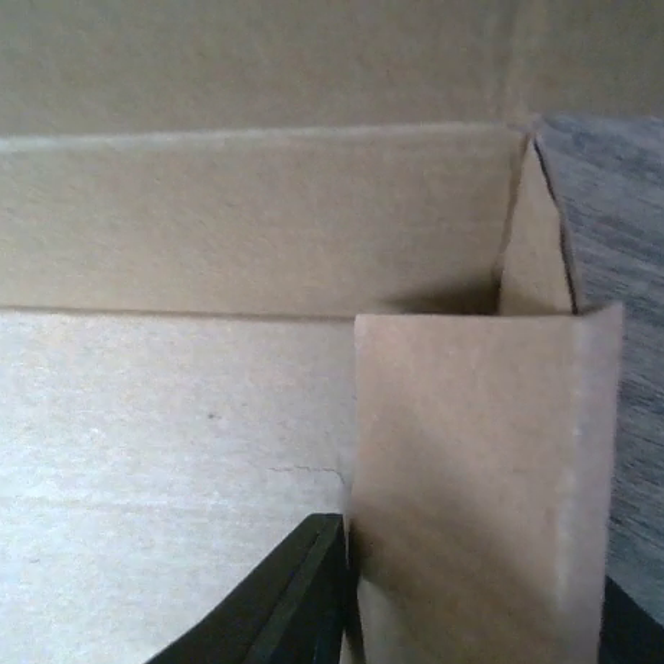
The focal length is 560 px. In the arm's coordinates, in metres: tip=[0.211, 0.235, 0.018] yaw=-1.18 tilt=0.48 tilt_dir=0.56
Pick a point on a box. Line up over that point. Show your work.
Box: pixel (200, 183)
Where the gripper would land: (427, 548)
Gap right in the picture ≈ -0.042 m
Gap up in the picture ≈ 0.065 m
Picture right, in the arm's axes = (cos(yaw), sin(yaw)) = (cos(-1.18), sin(-1.18)) = (0.381, -0.925)
Picture up, in the arm's axes = (-sin(yaw), cos(yaw)) = (0.925, 0.381)
Move = gap right × picture right + gap up × picture up = -0.042 × (0.381, -0.925) + 0.065 × (0.925, 0.381) = (0.044, 0.064) m
Target = tip + move = (0.211, 0.235) + (0.044, 0.064) = (0.255, 0.299) m
Distance to move = √(0.044² + 0.064²) = 0.078 m
Lined up to begin with (within 0.02 m)? 0.078 ≥ 0.02, so no
